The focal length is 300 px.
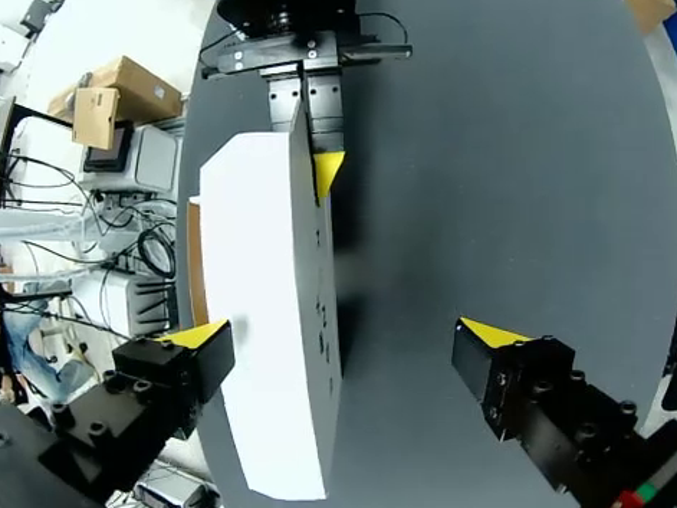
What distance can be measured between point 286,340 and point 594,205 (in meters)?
0.341

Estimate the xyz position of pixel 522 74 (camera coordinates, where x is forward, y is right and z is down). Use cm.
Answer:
(25.1, 21.0, -19.8)

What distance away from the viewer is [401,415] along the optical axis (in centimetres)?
29.4

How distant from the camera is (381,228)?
0.287 m

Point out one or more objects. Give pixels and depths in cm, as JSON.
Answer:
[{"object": "white lid", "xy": [269, 308], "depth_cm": 12.6}]

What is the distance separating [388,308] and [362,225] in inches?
3.36

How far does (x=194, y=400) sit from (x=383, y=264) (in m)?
0.232

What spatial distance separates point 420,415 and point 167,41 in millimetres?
1906

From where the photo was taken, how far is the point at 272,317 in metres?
0.127

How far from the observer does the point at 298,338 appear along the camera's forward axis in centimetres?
12.9

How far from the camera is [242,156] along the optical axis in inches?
4.65

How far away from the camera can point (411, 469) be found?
0.969ft

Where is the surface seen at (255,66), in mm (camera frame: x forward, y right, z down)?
(150, -51, -110)

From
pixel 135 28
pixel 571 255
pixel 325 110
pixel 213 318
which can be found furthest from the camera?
pixel 135 28

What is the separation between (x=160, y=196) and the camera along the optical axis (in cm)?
104.2

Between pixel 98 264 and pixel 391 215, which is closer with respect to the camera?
pixel 391 215

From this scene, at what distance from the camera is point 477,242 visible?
0.273 metres

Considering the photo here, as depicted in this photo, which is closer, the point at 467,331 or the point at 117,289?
the point at 467,331
